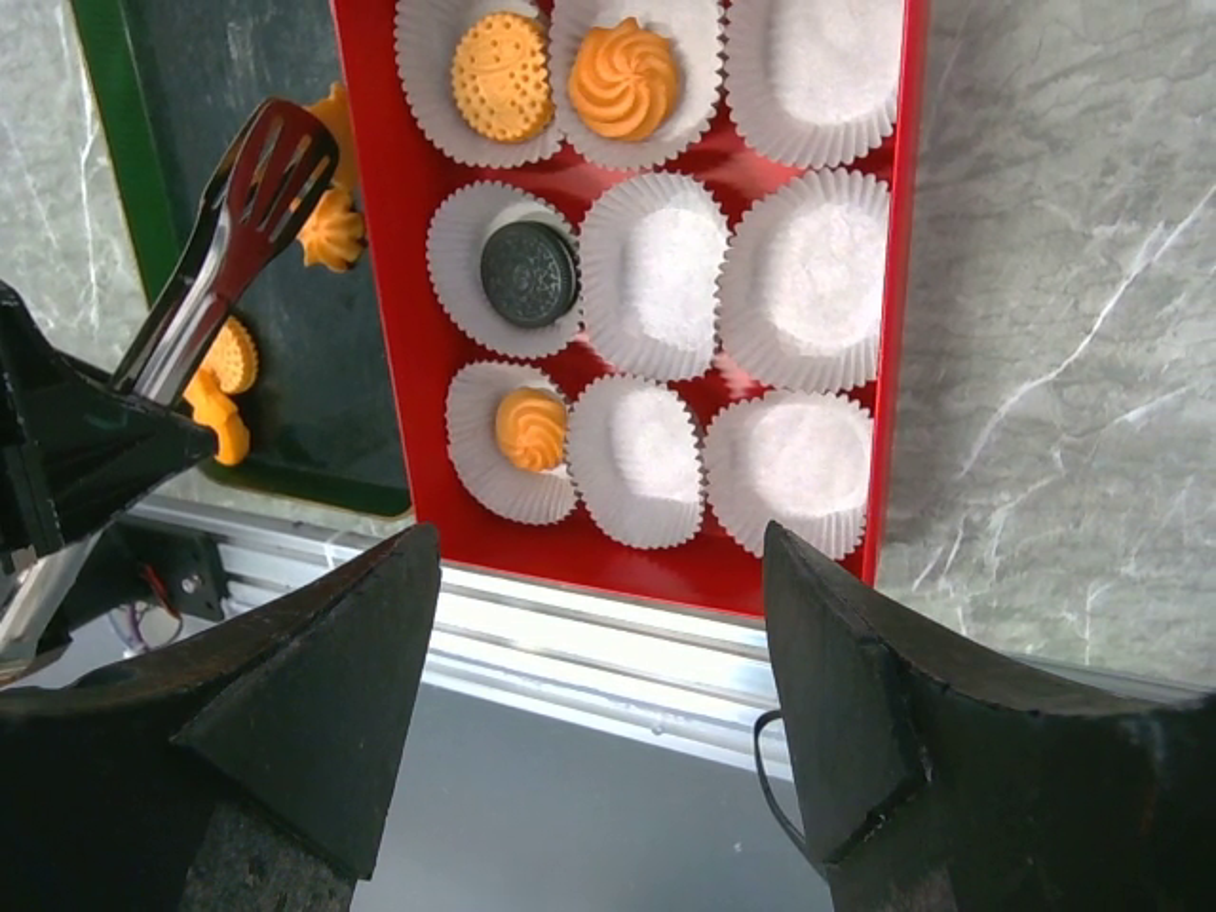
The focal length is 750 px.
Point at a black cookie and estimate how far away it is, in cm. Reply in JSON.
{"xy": [529, 276], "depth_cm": 32.5}
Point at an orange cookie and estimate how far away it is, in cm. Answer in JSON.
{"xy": [500, 71], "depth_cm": 29.9}
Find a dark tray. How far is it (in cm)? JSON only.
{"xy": [183, 67], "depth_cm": 37.9}
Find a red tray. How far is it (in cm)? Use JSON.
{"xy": [411, 179], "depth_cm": 31.1}
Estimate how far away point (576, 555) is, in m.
0.34
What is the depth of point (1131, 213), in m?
0.25
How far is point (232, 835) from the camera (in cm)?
7.3
